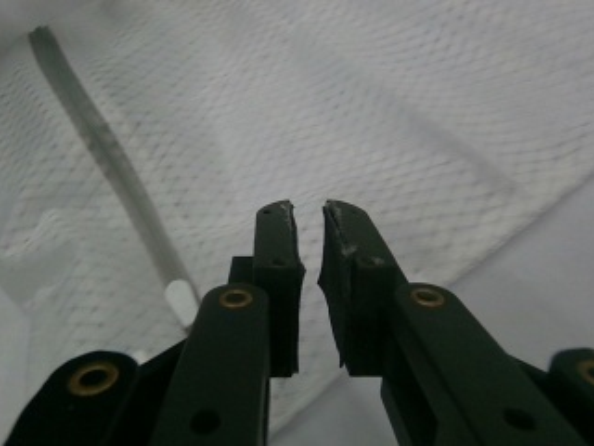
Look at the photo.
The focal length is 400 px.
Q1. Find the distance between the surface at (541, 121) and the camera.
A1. Depth: 6.5 inches.

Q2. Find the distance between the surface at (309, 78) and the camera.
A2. Depth: 8.1 inches.

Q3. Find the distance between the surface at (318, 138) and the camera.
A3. Depth: 7.4 inches.

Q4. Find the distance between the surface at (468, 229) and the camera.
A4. Depth: 6.0 inches.

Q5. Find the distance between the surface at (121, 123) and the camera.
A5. Depth: 8.5 inches.

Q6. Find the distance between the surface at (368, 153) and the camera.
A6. Depth: 7.0 inches.

